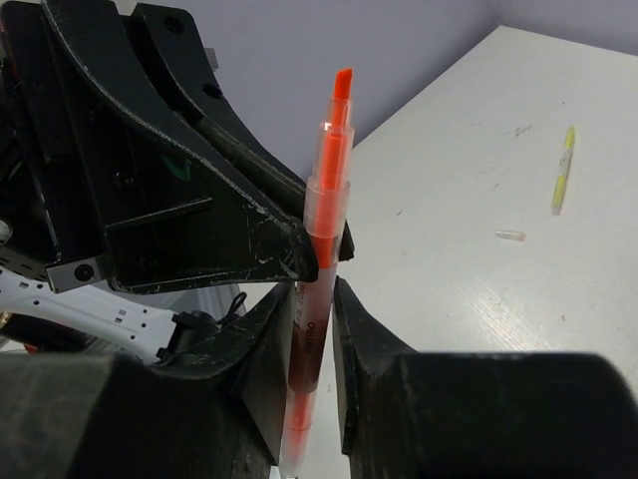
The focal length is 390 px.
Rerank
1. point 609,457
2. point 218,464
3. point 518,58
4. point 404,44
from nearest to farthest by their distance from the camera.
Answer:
point 609,457
point 218,464
point 518,58
point 404,44

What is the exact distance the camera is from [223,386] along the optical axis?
0.197 feet

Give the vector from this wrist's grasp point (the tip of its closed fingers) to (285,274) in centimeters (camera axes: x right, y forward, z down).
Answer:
(-0.5, -4.6, -0.9)

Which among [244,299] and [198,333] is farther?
[244,299]

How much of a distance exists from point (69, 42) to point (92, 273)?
0.076m

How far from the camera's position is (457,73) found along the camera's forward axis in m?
0.733

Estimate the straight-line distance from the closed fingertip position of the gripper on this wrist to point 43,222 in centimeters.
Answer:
10.7

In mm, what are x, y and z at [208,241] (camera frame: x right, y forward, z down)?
(-36, 121, 1)

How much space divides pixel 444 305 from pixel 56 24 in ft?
1.533

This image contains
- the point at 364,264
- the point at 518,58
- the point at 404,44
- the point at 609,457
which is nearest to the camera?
the point at 609,457

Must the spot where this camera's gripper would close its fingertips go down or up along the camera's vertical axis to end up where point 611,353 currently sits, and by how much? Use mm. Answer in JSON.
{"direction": "down", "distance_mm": 93}

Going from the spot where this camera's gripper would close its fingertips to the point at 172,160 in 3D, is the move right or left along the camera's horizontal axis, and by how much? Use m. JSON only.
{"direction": "left", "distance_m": 0.042}

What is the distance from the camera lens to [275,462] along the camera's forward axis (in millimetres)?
110

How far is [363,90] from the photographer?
75.4 centimetres

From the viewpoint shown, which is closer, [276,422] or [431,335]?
[276,422]

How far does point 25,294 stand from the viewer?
1.378ft

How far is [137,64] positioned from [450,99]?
2.214 feet

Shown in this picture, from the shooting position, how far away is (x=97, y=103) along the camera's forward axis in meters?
0.130

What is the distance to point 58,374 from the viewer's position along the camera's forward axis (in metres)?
0.033

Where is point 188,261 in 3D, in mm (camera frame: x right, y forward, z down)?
(-47, 132, 8)

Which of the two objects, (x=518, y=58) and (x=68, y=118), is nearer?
(x=68, y=118)

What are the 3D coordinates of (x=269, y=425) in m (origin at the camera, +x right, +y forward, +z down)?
(-0.015, 0.101, 0.049)

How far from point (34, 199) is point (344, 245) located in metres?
0.117

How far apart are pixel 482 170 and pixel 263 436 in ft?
1.850

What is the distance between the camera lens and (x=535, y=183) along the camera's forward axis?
1.697ft

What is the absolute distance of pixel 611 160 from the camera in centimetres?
47.7

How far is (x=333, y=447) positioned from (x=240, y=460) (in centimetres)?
45.0
